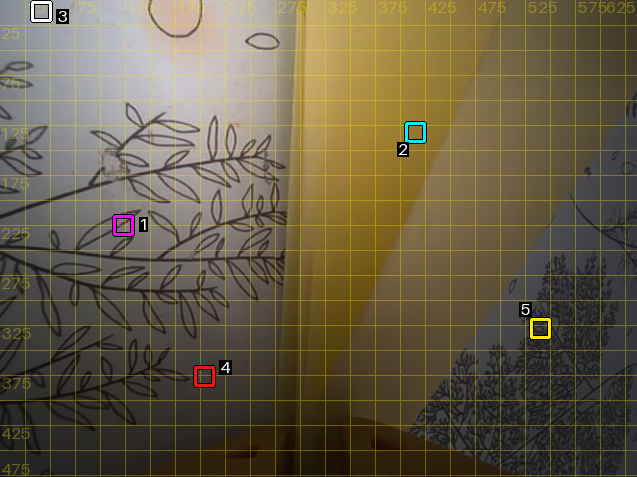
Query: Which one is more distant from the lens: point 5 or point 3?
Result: Point 5.
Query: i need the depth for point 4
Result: 8.4cm.
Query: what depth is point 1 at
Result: 7.4cm.
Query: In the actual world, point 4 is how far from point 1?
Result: 2.8cm.
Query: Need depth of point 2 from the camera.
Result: 10.2cm.
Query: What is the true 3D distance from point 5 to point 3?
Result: 13.2cm.
